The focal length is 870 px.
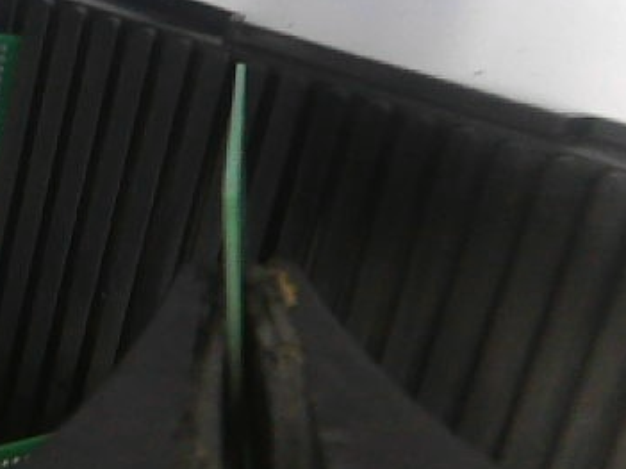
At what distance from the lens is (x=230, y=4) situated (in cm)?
22.2

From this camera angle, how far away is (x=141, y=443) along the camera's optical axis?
0.240ft

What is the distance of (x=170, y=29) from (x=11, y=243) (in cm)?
6.8

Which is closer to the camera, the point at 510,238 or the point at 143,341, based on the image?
the point at 143,341

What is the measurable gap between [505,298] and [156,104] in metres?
0.085

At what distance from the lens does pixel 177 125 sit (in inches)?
7.65

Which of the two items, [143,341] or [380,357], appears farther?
[380,357]

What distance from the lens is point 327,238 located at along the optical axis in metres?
0.188

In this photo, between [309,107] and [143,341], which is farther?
[309,107]

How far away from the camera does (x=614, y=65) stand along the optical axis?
0.199 metres

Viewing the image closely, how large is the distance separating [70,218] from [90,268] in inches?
0.50

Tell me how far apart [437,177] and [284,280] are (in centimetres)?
7.5

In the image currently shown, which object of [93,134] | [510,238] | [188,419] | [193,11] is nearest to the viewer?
[188,419]

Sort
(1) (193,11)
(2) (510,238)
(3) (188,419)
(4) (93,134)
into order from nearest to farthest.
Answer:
(3) (188,419), (2) (510,238), (4) (93,134), (1) (193,11)

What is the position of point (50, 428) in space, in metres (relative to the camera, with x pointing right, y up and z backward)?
(-0.064, -0.047, -0.218)

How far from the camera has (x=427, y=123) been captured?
0.585ft

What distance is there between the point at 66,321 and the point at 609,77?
0.137 m

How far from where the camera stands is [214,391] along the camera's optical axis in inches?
3.70

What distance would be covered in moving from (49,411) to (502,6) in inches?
5.74

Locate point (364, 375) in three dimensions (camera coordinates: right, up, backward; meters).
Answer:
(0.005, -0.014, -0.090)

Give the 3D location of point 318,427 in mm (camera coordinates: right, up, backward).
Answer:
(0, -16, -78)

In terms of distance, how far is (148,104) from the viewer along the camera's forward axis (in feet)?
0.643

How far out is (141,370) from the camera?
8.9 cm
